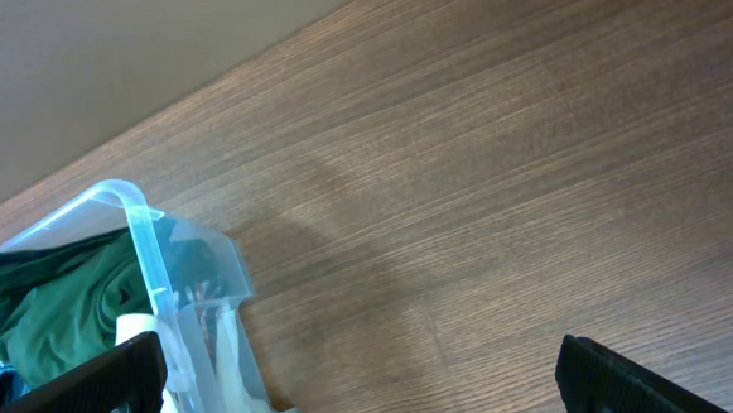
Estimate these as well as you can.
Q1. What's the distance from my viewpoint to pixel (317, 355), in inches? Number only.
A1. 13.7

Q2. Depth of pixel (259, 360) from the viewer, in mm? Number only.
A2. 361

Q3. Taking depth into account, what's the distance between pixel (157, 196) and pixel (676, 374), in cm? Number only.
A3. 46.9

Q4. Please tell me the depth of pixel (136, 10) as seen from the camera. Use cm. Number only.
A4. 32.2

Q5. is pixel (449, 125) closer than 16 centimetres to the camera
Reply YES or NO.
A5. NO

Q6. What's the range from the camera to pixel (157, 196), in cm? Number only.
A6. 42.2

